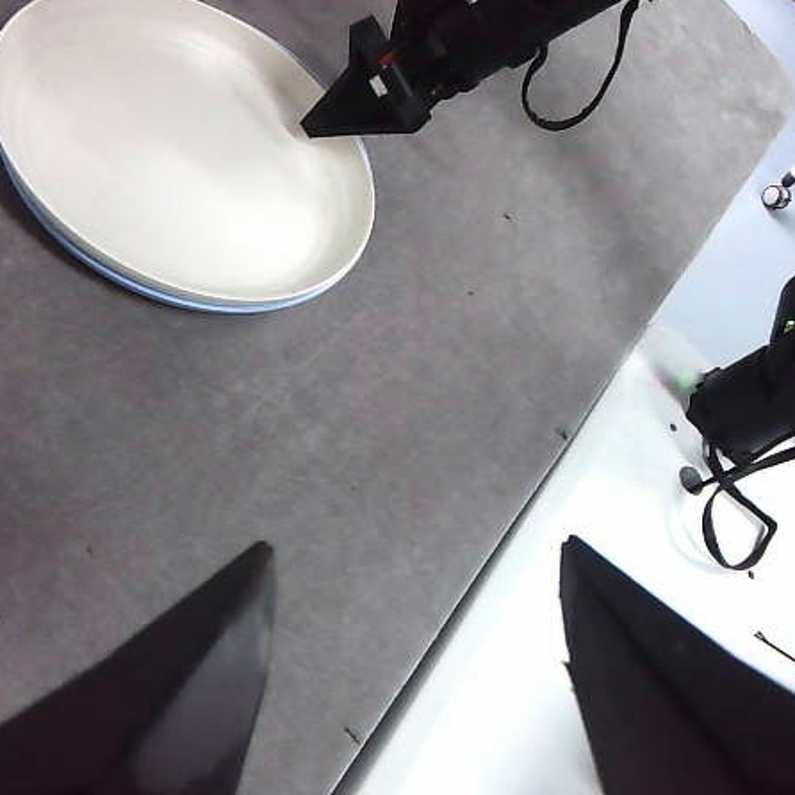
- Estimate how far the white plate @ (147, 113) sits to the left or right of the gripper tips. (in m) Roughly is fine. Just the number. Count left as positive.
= 0.15
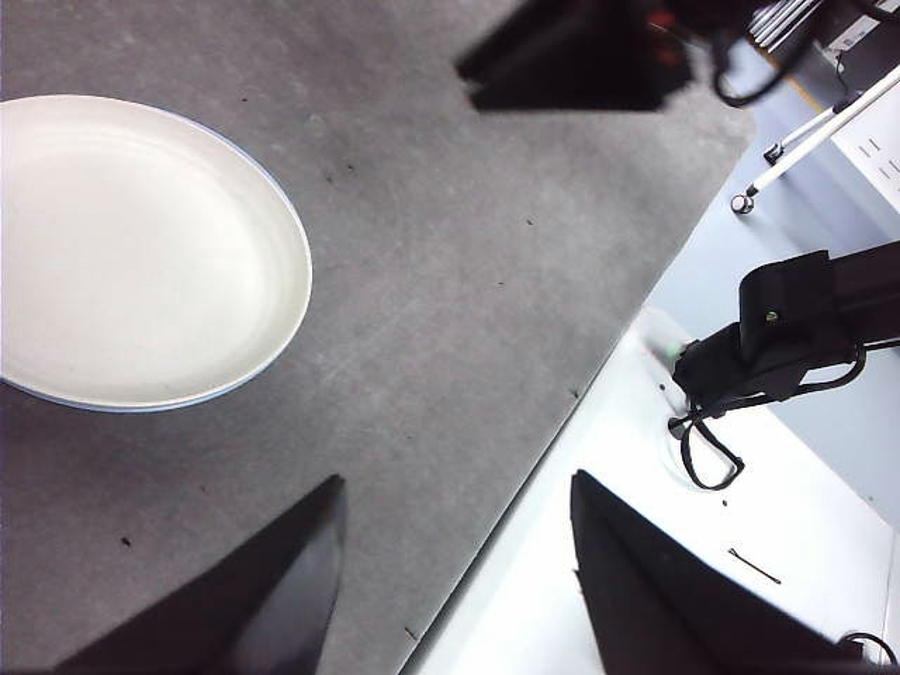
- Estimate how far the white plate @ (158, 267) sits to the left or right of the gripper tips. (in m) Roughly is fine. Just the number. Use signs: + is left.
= 0.17
